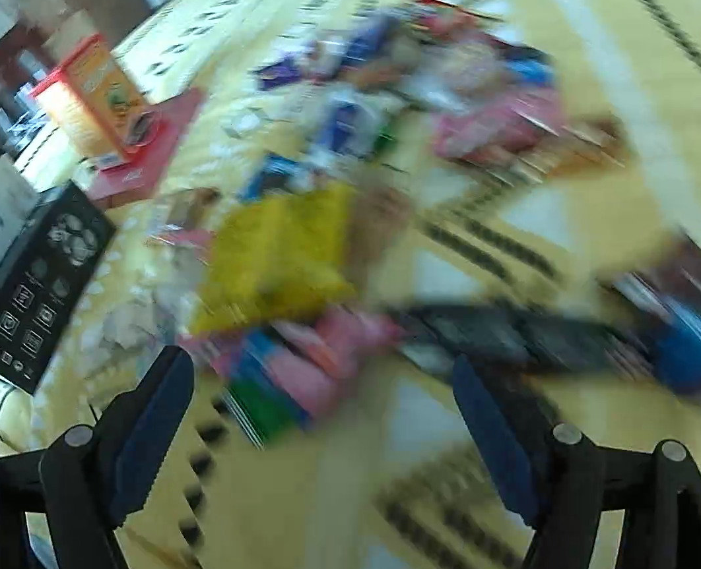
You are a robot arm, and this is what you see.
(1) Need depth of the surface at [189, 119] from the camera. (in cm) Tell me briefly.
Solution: Measured from the camera, the surface at [189, 119] is 41.2 centimetres away.
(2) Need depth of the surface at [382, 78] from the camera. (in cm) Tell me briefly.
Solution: Measured from the camera, the surface at [382, 78] is 26.0 centimetres away.
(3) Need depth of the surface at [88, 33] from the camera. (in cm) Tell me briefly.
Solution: Measured from the camera, the surface at [88, 33] is 117.2 centimetres away.
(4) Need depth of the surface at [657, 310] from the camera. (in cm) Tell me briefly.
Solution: Measured from the camera, the surface at [657, 310] is 12.7 centimetres away.
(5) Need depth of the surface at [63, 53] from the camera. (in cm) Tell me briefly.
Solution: Measured from the camera, the surface at [63, 53] is 123.5 centimetres away.
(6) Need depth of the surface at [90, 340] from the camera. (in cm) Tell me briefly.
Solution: Measured from the camera, the surface at [90, 340] is 26.3 centimetres away.
